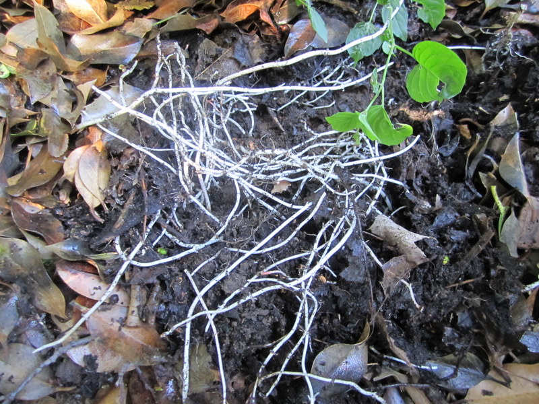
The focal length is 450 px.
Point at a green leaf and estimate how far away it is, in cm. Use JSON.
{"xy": [435, 73], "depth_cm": 46.8}
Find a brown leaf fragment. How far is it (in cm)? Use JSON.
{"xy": [127, 339], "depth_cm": 48.0}
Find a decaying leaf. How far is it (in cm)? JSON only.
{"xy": [89, 173], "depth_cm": 49.6}
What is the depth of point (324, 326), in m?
0.496
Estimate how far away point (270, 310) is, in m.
0.494
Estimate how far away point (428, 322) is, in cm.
50.2
